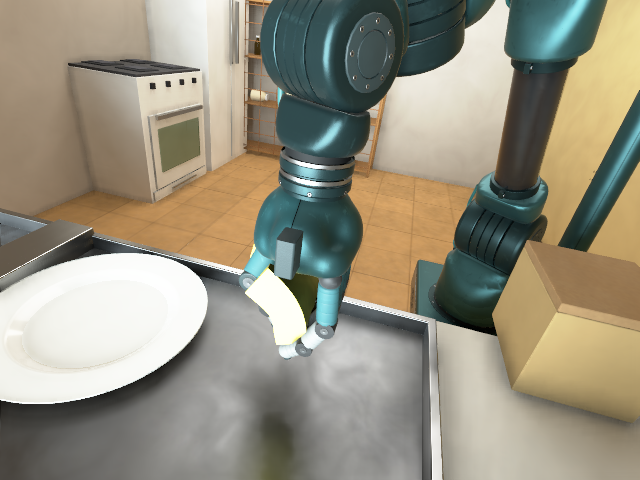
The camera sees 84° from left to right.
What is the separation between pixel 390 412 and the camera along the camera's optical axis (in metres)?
0.389

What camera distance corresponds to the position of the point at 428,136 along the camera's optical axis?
3863mm

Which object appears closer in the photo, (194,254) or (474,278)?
(474,278)

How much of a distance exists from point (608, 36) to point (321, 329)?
3599 mm

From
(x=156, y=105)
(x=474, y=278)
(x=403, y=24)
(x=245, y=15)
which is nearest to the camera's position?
(x=403, y=24)

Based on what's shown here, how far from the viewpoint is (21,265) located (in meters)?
0.474

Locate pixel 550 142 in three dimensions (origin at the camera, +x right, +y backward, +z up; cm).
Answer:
(212.7, -327.9, 90.0)

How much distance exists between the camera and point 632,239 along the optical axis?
1.927 metres

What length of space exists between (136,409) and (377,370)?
268 millimetres

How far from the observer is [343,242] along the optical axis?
282 mm

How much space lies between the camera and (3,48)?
6.578 feet

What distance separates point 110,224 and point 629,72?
3.576 m

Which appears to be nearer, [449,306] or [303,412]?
[303,412]

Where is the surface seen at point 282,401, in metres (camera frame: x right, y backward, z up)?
(-0.041, -0.385, -0.175)

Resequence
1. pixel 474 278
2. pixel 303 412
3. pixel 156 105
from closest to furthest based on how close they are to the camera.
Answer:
pixel 303 412 < pixel 474 278 < pixel 156 105

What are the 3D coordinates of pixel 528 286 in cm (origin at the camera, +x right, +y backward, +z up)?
(27.4, -46.7, -6.1)

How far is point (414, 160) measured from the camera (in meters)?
4.017

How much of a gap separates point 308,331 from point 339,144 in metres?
0.167

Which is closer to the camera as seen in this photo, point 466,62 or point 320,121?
point 320,121

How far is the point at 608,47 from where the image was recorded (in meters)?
2.641

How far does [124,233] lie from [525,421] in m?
2.477

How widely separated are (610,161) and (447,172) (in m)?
3.511

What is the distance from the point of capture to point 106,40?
264.1cm
